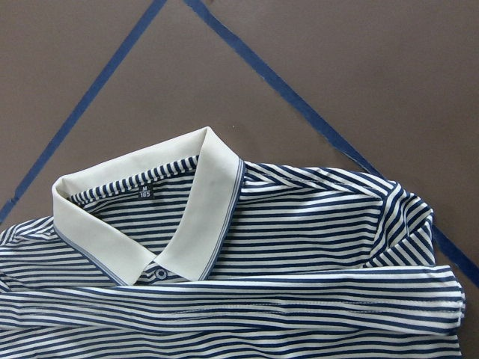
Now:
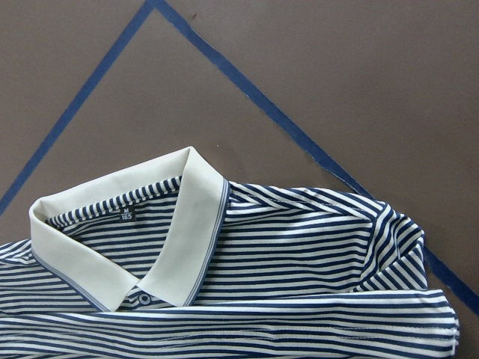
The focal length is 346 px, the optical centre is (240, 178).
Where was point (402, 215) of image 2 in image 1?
[412, 194]
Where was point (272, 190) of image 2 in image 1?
[286, 169]
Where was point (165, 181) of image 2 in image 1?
[183, 160]
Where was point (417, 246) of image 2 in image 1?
[426, 224]
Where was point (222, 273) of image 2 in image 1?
[236, 249]
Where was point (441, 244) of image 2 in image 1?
[449, 223]
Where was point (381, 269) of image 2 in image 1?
[390, 246]
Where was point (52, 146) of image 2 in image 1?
[73, 126]
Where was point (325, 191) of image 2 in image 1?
[337, 171]
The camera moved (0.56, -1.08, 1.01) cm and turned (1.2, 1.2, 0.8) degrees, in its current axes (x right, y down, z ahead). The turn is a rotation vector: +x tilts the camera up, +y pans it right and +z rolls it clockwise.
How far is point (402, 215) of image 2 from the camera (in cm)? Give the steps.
In image 1: (412, 194)
Lens distortion: small
Without the rotation = (412, 194) rotated by (-1.2, -1.2, -0.8) degrees = (403, 199)
Parallax in y = 199 − 215 = -16 px
Pixels from centre = 199 − 178 = 21 px
Depth = (focal length × move down − pixels from centre × move ahead) / parallax = (346 × (-1.08) − 21 × 1.01) / (-16) = (-373.68 − 21.21) / (-16) = -394.89 / (-16) = 24.7 cm
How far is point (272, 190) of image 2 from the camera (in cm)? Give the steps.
In image 1: (286, 169)
Lens distortion: small
Without the rotation = (286, 169) rotated by (-1.2, -1.2, -0.8) degrees = (279, 176)
Parallax in y = 176 − 190 = -14 px
Pixels from centre = 176 − 178 = -2 px
Depth = (focal length × move down − pixels from centre × move ahead) / parallax = (346 × (-1.08) − (-2) × 1.01) / (-14) = (-373.68 − (-2.02)) / (-14) = -371.66 / (-14) = 26.5 cm
